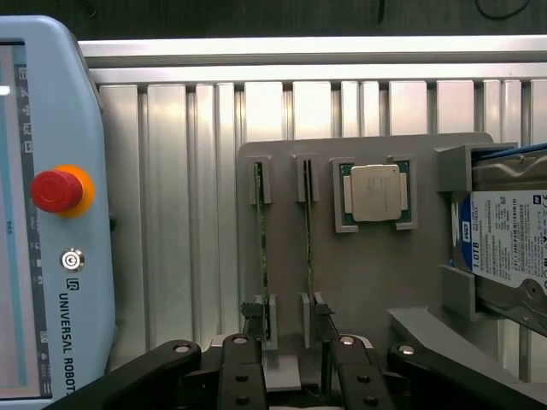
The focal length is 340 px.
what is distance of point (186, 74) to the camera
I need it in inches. Estimated at 10.8in.
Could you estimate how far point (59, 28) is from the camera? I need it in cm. The camera is 23.3cm from point (59, 28).
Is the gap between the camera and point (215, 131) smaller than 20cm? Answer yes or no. No
